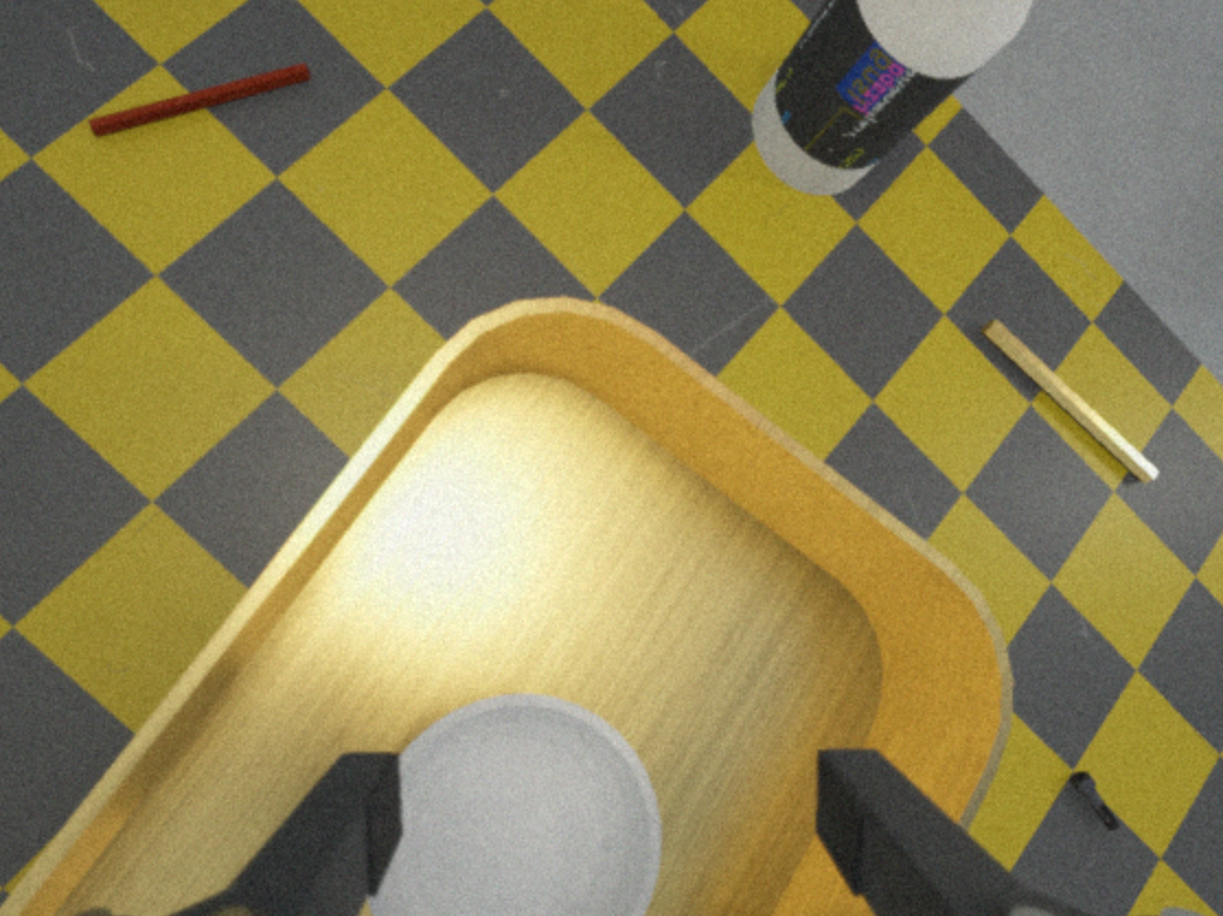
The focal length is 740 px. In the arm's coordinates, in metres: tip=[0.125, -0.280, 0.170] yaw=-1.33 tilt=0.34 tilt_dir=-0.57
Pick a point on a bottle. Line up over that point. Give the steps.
Bottle: at (873, 79)
Going straight down, the gripper lands at: (529, 726)
Offset right in the picture: about 0.090 m
Offset up in the picture: about 0.172 m
Picture right, in the arm's axes = (cos(yaw), sin(yaw)) = (cos(-1.33), sin(-1.33)) = (0.238, -0.971)
Picture up, in the arm's axes = (-sin(yaw), cos(yaw)) = (0.971, 0.238)
Move = offset right * picture right + offset up * picture up = 0.090 * (0.238, -0.971) + 0.172 * (0.971, 0.238) = (0.188, -0.046) m
New position = tip + move = (0.125, -0.280) + (0.188, -0.046) = (0.313, -0.326) m
Length of the move = sqrt(0.188^2 + (-0.046)^2) = 0.194 m
Lined up to begin with (within 0.02 m)? 0.194 >= 0.02, so no
